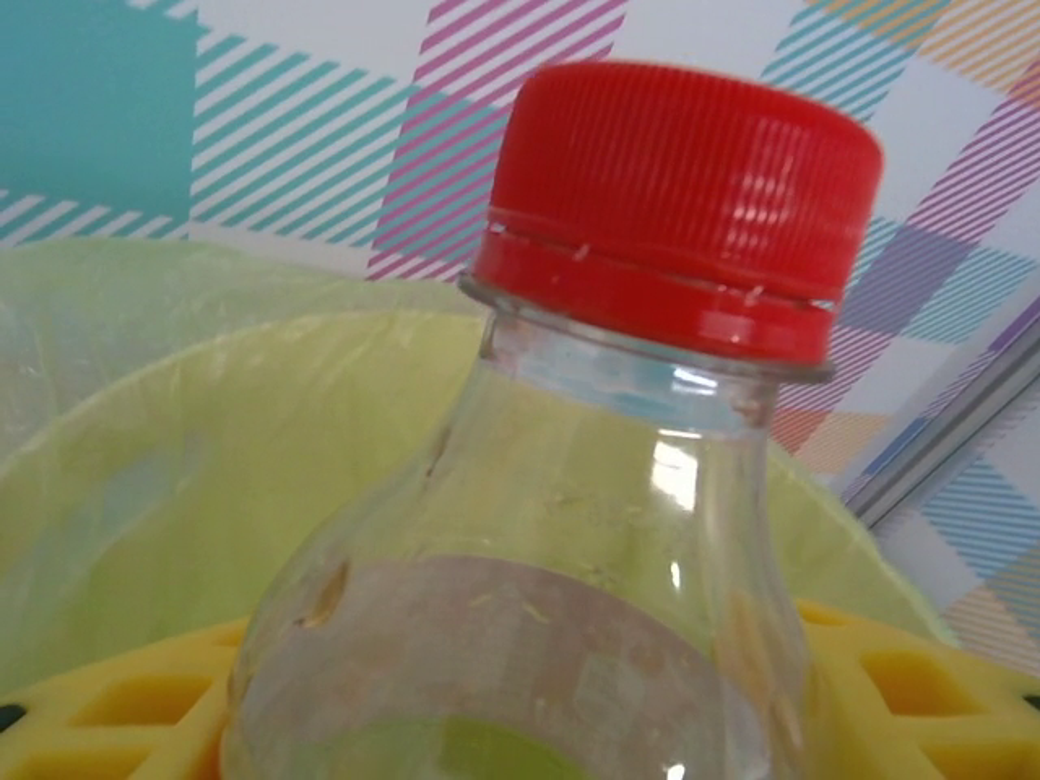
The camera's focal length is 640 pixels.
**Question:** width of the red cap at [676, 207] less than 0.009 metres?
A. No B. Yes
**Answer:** A.

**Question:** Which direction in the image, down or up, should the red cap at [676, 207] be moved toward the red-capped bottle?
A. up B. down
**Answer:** B.

